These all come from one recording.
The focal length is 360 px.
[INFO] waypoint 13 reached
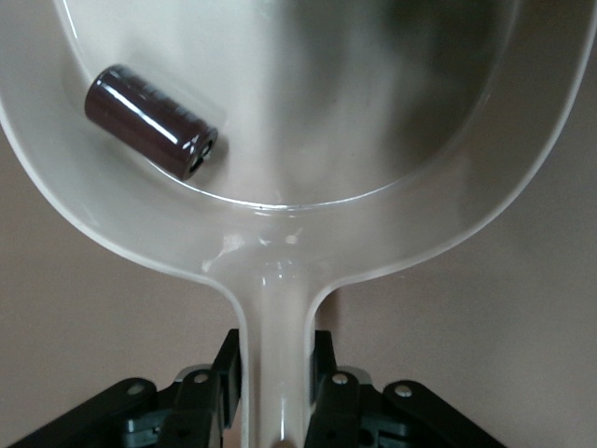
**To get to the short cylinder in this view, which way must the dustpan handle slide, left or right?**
left

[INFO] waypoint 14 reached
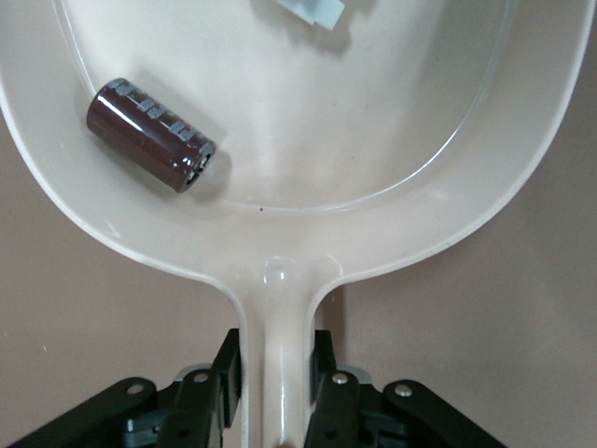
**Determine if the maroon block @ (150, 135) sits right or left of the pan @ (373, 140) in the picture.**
left

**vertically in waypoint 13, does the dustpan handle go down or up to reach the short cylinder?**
up

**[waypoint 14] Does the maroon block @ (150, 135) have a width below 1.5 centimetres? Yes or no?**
no

